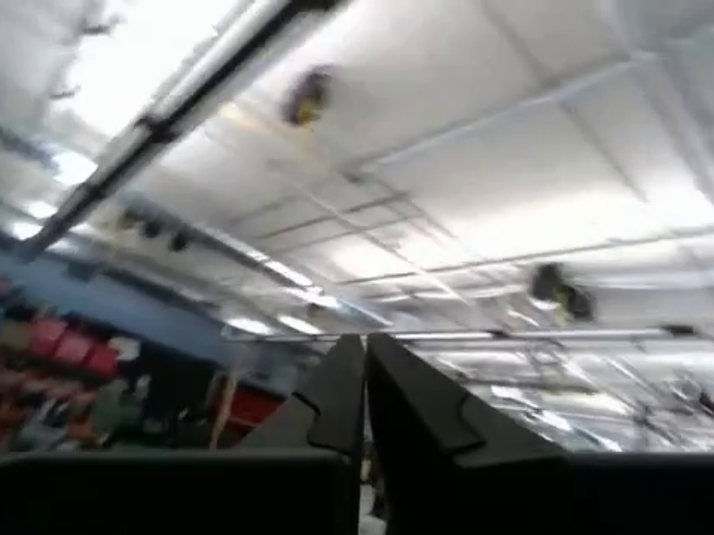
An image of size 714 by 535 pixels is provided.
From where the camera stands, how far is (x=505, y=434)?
2.49 inches

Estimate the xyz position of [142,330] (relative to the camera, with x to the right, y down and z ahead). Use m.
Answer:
(-2.006, 0.589, 4.300)

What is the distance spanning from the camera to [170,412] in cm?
426.4

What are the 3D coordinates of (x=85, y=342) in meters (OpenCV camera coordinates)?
(-1.238, 0.343, 2.075)

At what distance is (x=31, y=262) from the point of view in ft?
12.506

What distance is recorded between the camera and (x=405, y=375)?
0.083 m

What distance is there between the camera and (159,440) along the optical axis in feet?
7.208

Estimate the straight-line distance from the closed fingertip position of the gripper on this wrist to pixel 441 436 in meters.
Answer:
0.048

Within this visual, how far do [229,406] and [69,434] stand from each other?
270.9 cm

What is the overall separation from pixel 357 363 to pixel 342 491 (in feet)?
0.170

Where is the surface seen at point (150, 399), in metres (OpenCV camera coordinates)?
(-1.870, 1.193, 4.182)

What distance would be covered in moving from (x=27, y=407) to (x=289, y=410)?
2.330 metres

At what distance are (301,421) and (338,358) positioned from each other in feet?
0.082

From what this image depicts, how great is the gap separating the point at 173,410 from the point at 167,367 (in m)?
0.399

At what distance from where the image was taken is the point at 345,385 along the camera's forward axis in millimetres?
78

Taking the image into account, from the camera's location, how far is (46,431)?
189.8cm

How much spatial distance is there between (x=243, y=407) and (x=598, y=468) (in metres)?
5.009

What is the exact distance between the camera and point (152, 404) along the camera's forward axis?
13.689ft

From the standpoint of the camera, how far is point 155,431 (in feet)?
7.275

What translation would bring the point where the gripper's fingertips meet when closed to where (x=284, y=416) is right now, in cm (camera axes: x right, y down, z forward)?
(-1.1, 0.2, -4.4)
